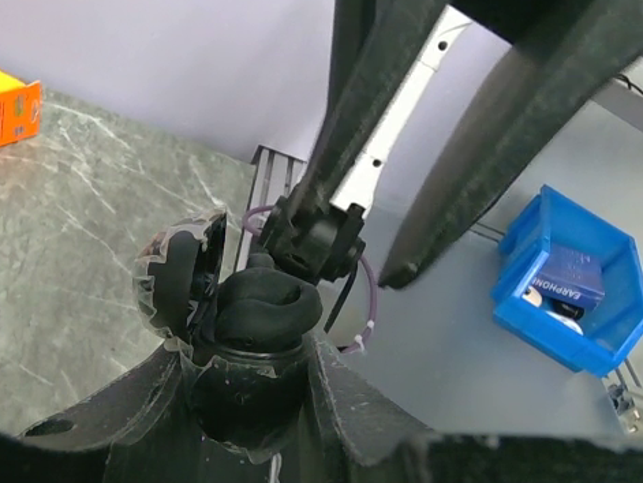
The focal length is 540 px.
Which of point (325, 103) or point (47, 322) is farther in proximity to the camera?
point (325, 103)

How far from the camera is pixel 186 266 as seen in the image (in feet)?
0.31

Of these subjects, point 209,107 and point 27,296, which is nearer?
point 27,296

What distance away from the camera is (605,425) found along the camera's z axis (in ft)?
2.14

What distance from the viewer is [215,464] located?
40.2cm

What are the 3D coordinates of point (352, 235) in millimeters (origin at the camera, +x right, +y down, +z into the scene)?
(26, -5, 455)

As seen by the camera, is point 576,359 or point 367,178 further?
point 576,359

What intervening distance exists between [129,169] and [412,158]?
0.40m

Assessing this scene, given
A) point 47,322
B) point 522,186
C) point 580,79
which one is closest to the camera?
point 580,79

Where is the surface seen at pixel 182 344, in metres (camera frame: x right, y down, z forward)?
(-0.026, 0.020, 0.099)

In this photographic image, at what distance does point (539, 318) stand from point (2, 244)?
59.7 cm

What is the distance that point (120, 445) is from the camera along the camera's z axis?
0.06 m

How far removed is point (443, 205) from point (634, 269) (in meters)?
0.76

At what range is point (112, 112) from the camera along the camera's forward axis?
0.69 m

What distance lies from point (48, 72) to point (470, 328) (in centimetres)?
64.8

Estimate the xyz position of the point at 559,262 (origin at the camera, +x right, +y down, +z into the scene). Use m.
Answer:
(0.334, 0.031, 0.780)

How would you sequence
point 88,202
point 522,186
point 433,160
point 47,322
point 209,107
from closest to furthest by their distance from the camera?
1. point 47,322
2. point 88,202
3. point 209,107
4. point 433,160
5. point 522,186

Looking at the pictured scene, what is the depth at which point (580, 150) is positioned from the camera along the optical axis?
0.84 m

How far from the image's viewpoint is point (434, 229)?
0.10 meters

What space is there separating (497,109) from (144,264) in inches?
2.78

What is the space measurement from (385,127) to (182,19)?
14.47 inches

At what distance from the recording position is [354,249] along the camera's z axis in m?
0.47

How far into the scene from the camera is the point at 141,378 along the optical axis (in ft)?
0.31
